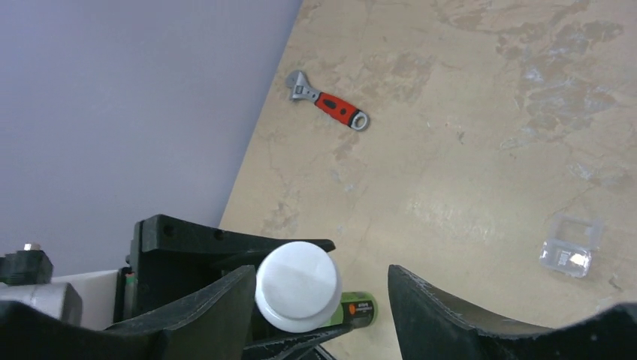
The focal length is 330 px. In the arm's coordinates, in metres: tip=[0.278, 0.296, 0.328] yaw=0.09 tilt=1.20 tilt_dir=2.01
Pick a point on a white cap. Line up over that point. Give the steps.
White cap: pixel (299, 286)
Where the gripper would land: (500, 281)
Gap right in the image: about -0.023 m
Gap up in the image: about -0.009 m
Image right, in the arm's axes = (cos(yaw), sin(yaw)) = (cos(0.09), sin(0.09)) = (0.996, 0.090)
Image up, in the arm's axes = (-sin(yaw), cos(yaw)) = (-0.090, 0.996)
Move = gap right * image right + gap up * image up = -0.023 * (0.996, 0.090) + (-0.009) * (-0.090, 0.996) = (-0.022, -0.011) m
New position = tip + move = (0.278, 0.296) + (-0.022, -0.011) = (0.256, 0.285) m
Distance to move = sqrt((-0.022)^2 + (-0.011)^2) = 0.025 m
Lined up before moving (within 0.02 m)? 0.025 >= 0.02, so no
